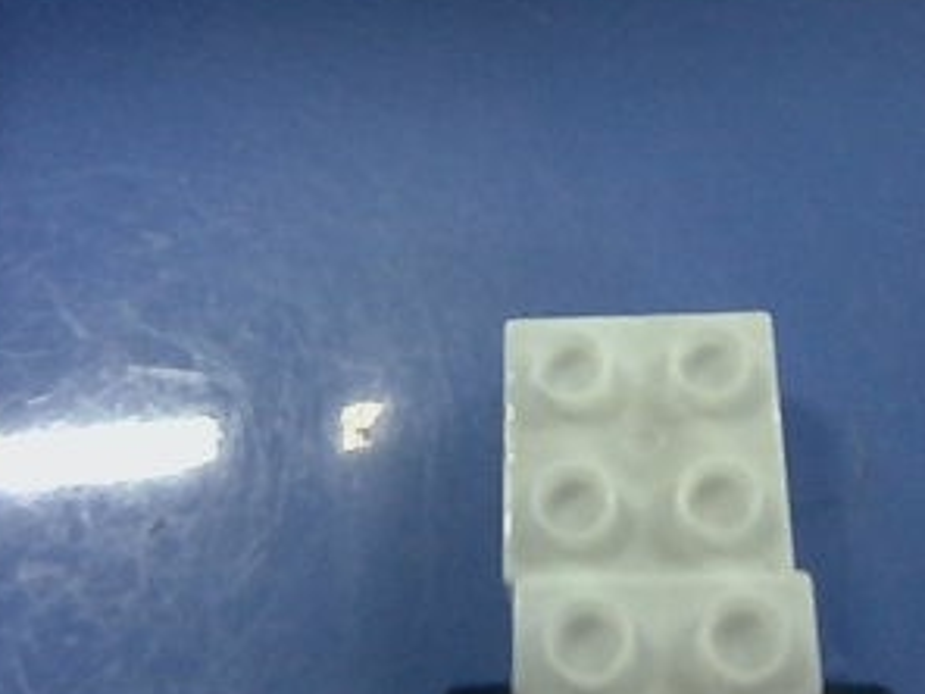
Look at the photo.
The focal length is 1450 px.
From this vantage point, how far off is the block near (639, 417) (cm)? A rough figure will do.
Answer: 17
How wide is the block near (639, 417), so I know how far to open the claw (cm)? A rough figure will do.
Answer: 3
